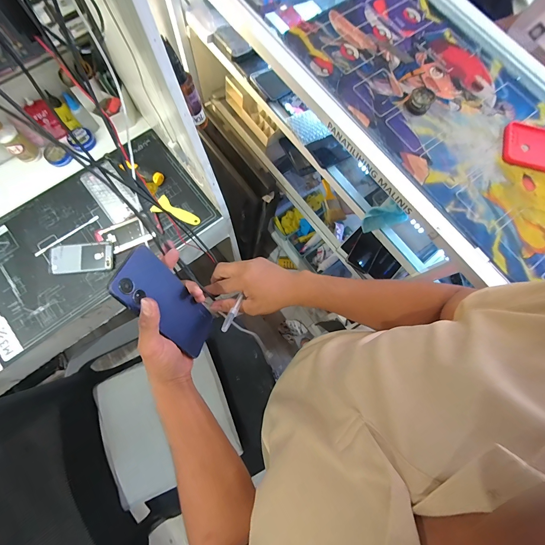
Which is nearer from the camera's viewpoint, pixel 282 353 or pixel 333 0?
pixel 333 0

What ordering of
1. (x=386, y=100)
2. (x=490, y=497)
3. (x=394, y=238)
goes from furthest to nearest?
1. (x=394, y=238)
2. (x=386, y=100)
3. (x=490, y=497)

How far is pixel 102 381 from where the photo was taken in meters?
0.78

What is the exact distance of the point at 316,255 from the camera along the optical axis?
3.837 feet

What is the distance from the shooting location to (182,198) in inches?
28.90

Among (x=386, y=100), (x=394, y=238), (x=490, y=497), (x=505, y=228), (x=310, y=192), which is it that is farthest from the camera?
(x=310, y=192)

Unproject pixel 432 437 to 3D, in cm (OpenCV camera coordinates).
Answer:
(9.8, 10.0, 17.0)

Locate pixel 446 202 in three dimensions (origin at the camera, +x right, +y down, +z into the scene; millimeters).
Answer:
(277, -112, 442)

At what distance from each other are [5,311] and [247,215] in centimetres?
69.7

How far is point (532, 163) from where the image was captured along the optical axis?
1.524 feet

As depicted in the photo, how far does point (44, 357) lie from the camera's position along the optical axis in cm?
68.7

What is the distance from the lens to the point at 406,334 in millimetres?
258

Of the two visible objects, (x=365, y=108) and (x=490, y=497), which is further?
(x=365, y=108)

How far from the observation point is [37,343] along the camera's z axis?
645 millimetres

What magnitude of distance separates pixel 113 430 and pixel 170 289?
0.63 meters

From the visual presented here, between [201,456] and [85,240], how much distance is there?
1.954 ft

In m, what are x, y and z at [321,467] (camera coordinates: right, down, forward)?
(0.037, 0.145, 0.209)

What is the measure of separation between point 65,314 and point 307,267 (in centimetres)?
81.7

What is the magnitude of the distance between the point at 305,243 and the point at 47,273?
2.750 feet

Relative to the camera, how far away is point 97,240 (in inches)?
27.02

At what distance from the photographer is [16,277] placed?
0.67 meters

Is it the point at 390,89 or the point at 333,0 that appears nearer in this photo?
the point at 390,89

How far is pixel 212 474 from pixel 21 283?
64.9 centimetres
